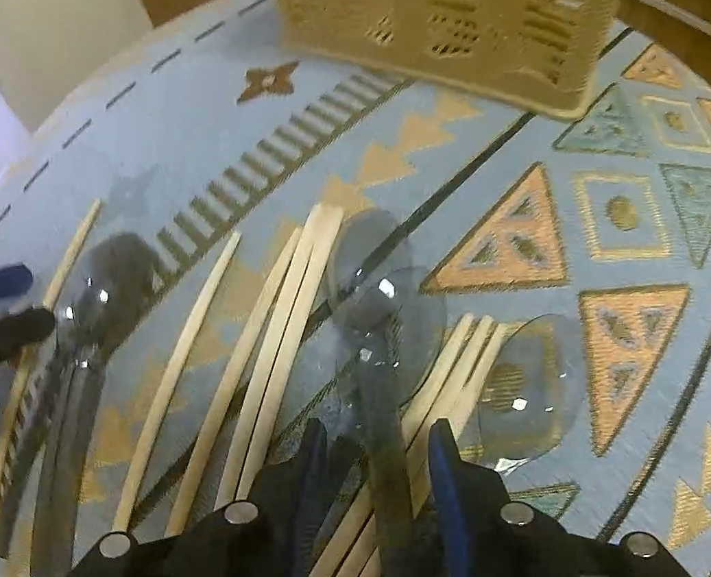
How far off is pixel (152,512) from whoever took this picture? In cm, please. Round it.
The distance between the lens and pixel (152,512) is 13 cm.
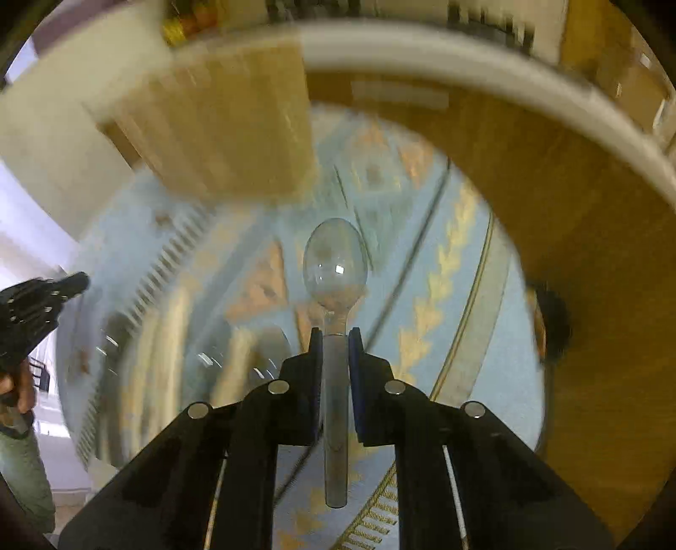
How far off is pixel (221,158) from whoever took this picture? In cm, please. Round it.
The distance between the lens and pixel (221,158) is 19 cm.
